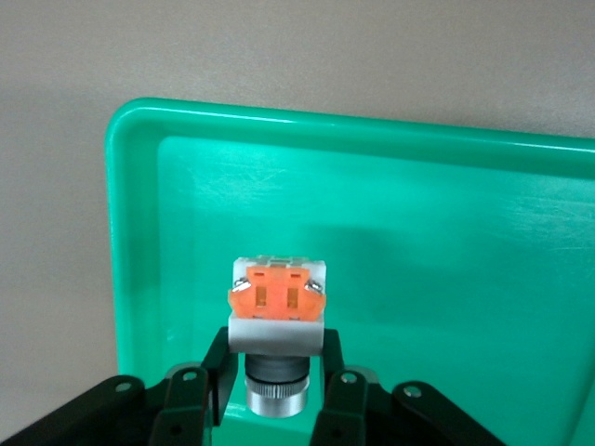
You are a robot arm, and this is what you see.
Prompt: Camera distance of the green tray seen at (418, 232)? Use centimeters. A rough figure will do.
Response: about 22 centimeters

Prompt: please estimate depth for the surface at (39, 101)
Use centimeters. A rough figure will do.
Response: about 23 centimeters

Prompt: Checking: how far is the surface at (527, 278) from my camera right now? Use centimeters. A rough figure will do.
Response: about 22 centimeters

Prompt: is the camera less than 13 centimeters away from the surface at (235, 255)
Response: no

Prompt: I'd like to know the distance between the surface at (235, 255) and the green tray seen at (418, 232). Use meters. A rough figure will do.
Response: about 0.12 meters

